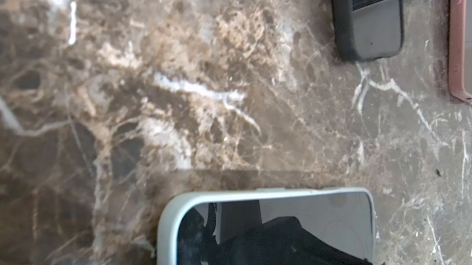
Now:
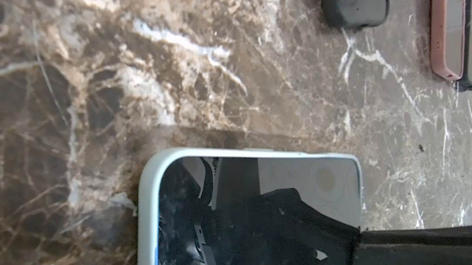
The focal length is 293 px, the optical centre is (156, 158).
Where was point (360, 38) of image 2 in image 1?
[375, 68]
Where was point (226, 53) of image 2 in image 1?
[240, 96]
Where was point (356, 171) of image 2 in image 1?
[369, 203]
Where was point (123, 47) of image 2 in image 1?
[144, 100]
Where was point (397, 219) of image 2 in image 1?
[412, 246]
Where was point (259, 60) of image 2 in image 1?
[272, 100]
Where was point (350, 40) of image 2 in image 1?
[364, 72]
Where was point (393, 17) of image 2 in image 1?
[408, 44]
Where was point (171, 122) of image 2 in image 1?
[188, 166]
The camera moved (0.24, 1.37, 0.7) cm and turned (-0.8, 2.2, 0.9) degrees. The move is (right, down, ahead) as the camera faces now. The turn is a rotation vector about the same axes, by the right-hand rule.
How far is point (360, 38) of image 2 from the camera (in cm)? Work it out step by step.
Match in image 1: (375, 68)
Lens distortion: small, but non-square pixels can throw off triangulation
Depth by eye ≈ 20.0 cm
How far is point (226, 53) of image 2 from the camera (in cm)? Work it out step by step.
Match in image 1: (240, 96)
Lens distortion: small, but non-square pixels can throw off triangulation
Depth by eye ≈ 12.5 cm
